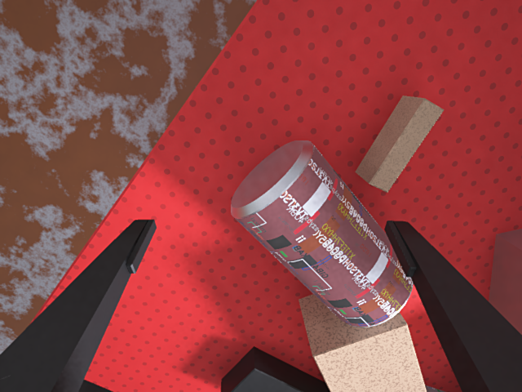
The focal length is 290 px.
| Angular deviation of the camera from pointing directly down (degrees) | 22 deg |
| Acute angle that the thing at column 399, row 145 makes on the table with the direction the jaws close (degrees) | 63 deg |
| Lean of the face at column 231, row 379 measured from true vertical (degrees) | 0 deg |
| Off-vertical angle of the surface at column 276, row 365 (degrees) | 0 deg |
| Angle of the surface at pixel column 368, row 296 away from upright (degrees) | 90 deg |
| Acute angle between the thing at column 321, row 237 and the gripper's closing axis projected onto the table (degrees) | 49 deg |
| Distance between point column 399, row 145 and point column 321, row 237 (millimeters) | 80 millimetres |
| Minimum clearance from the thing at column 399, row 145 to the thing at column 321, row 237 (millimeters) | 13 millimetres |
